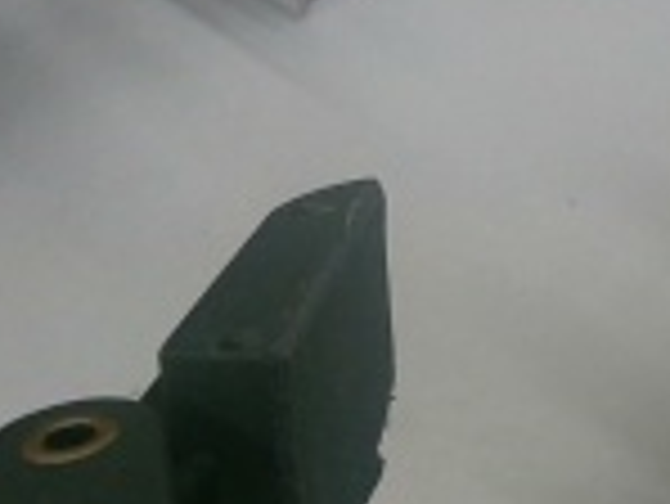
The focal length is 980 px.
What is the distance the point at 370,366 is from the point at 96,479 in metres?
0.031

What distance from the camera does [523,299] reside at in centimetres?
22.7

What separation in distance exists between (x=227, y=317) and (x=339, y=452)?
0.050ft

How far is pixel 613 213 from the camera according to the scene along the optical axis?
0.237m

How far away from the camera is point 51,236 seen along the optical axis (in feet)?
0.920

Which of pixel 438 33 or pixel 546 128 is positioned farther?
pixel 438 33

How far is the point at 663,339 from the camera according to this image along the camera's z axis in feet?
0.689

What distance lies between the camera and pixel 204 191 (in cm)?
27.8

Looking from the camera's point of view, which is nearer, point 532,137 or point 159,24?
point 532,137

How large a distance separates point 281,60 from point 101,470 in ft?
0.808

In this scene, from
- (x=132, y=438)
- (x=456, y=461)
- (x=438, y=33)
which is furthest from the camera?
(x=438, y=33)

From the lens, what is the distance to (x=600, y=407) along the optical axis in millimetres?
204

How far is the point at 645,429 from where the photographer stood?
19.7 cm

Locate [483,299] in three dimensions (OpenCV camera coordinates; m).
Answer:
(0.035, 0.011, 0.231)

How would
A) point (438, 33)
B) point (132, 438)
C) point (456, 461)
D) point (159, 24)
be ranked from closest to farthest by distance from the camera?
point (132, 438), point (456, 461), point (438, 33), point (159, 24)

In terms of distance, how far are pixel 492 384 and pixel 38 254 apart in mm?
128

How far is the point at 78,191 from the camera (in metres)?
0.290

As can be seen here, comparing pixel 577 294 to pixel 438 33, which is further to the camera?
pixel 438 33

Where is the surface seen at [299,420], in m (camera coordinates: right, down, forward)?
(-0.002, 0.013, 0.076)

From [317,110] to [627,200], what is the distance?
0.314ft

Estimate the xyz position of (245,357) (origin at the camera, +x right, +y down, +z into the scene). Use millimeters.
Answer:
(-6, 8, 74)

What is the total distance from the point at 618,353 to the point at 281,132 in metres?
0.121

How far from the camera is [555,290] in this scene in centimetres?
22.7
